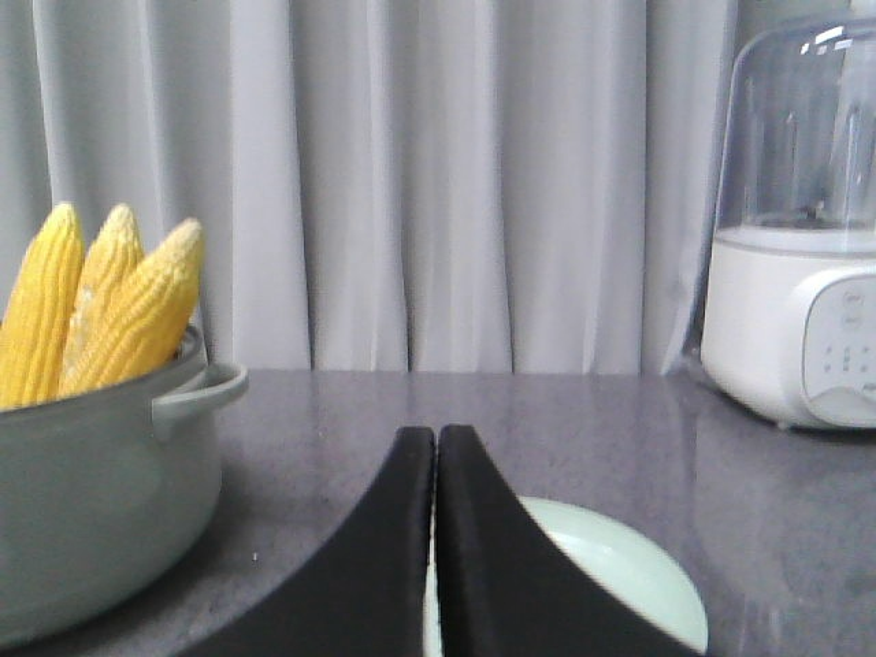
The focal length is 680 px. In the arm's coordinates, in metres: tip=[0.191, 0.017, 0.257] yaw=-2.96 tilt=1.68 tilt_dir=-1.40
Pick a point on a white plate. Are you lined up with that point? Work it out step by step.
White plate: pixel (634, 568)
Where the gripper would land if it went straight down: below the picture
Gap right in the picture: about 0.111 m
Gap up in the picture: about 0.229 m
Picture right, in the arm's axes = (cos(yaw), sin(yaw)) = (cos(-2.96), sin(-2.96)) = (-0.984, -0.181)
Picture up, in the arm's axes = (-sin(yaw), cos(yaw)) = (0.181, -0.984)
Move = gap right * picture right + gap up * picture up = 0.111 * (-0.984, -0.181) + 0.229 * (0.181, -0.984) = (-0.068, -0.245) m
New position = tip + move = (0.191, 0.017) + (-0.068, -0.245) = (0.123, -0.228) m
Distance to move = sqrt((-0.068)^2 + (-0.245)^2) = 0.254 m
Lined up (within 0.02 m)? 0.254 >= 0.02, so no
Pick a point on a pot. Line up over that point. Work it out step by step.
Pot: pixel (111, 471)
Where the gripper would land if it went straight down: below the picture
Gap right in the picture: about -0.171 m
Gap up in the picture: about 0.221 m
Picture right, in the arm's axes = (cos(yaw), sin(yaw)) = (cos(-2.96), sin(-2.96)) = (-0.984, -0.181)
Picture up, in the arm's axes = (-sin(yaw), cos(yaw)) = (0.181, -0.984)
Move = gap right * picture right + gap up * picture up = -0.171 * (-0.984, -0.181) + 0.221 * (0.181, -0.984) = (0.208, -0.187) m
New position = tip + move = (0.191, 0.017) + (0.208, -0.187) = (0.399, -0.170) m
Distance to move = sqrt(0.208^2 + (-0.187)^2) = 0.280 m
Lined up to begin with (within 0.02 m)? 0.280 >= 0.02, so no
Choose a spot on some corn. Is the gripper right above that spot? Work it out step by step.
Corn: pixel (134, 338)
Where the gripper would land if it went straight down: below the picture
Gap right in the picture: about -0.174 m
Gap up in the picture: about 0.279 m
Picture right, in the arm's axes = (cos(yaw), sin(yaw)) = (cos(-2.96), sin(-2.96)) = (-0.984, -0.181)
Picture up, in the arm's axes = (-sin(yaw), cos(yaw)) = (0.181, -0.984)
Move = gap right * picture right + gap up * picture up = -0.174 * (-0.984, -0.181) + 0.279 * (0.181, -0.984) = (0.222, -0.243) m
New position = tip + move = (0.191, 0.017) + (0.222, -0.243) = (0.413, -0.226) m
Distance to move = sqrt(0.222^2 + (-0.243)^2) = 0.329 m
Lined up (within 0.02 m)? 0.329 >= 0.02, so no
